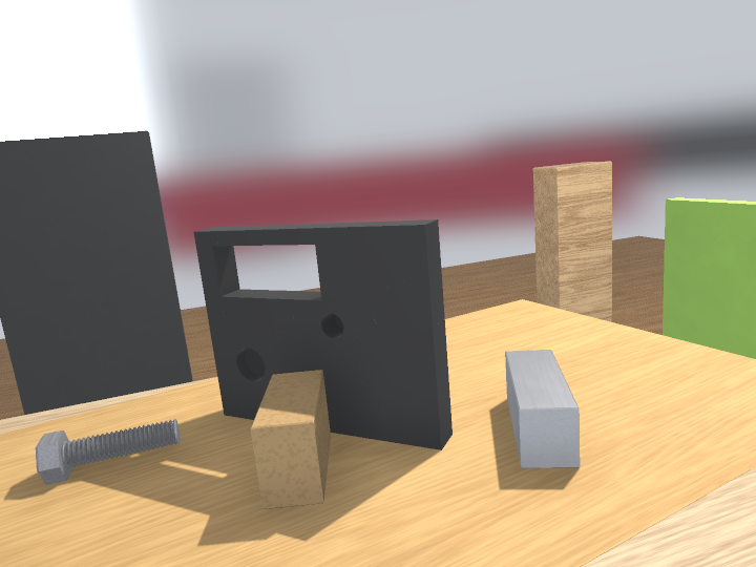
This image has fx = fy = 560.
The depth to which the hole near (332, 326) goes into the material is 2 cm.
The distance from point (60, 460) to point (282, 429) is 18 cm.
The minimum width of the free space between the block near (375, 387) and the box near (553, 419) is 4 cm.
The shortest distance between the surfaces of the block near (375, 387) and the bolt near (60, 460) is 5 cm.
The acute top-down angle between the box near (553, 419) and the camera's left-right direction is 82 degrees.
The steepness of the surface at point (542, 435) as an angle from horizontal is 90 degrees.
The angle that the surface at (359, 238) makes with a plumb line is 0 degrees.
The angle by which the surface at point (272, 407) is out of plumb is 90 degrees.
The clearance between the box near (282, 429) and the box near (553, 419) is 13 cm.
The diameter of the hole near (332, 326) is 2 cm.
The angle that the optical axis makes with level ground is 13 degrees.
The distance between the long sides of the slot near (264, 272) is 4 cm.
